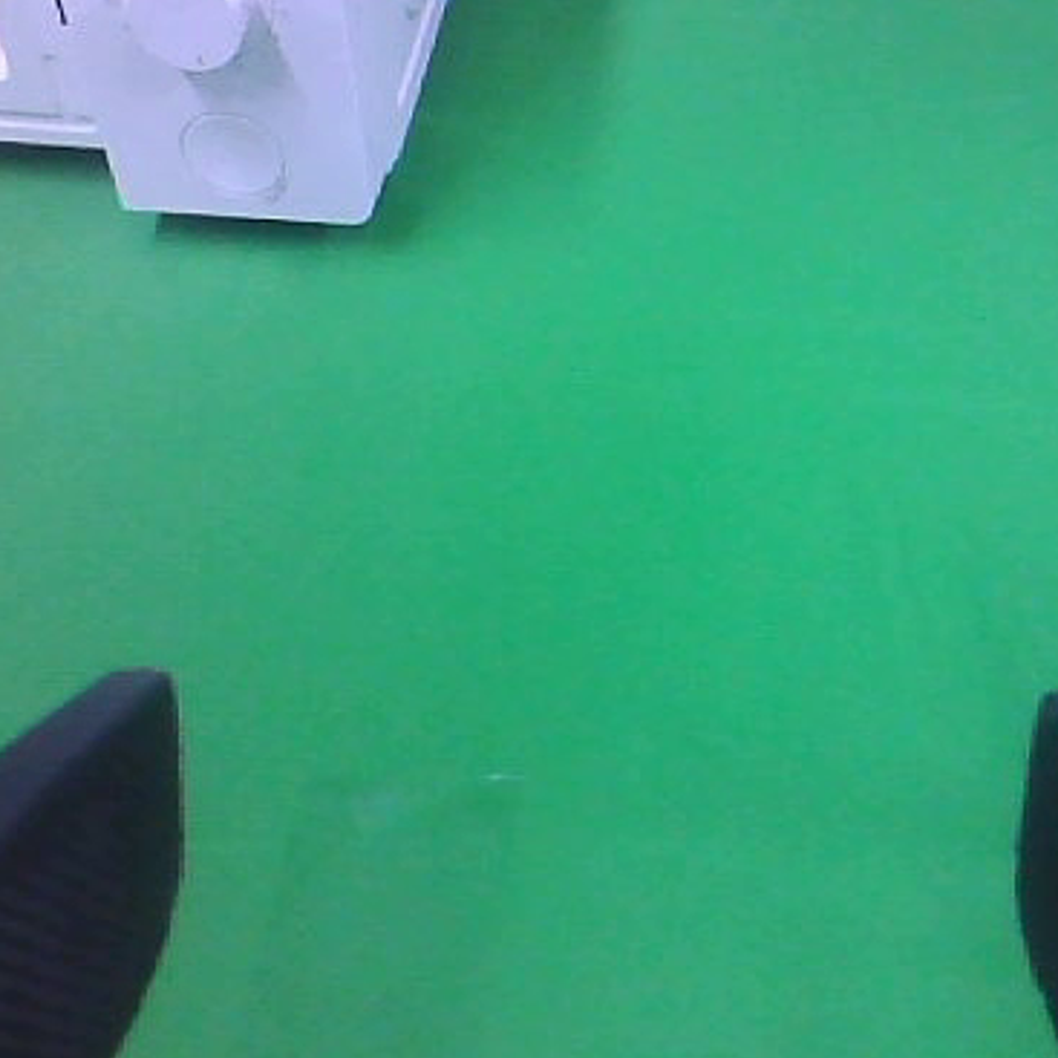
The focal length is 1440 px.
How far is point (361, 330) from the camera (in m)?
0.497
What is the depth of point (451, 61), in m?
0.608
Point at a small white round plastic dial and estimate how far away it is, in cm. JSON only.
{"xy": [191, 4], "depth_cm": 43.8}
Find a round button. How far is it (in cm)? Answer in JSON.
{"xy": [234, 154], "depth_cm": 49.3}
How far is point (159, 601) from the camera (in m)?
0.420
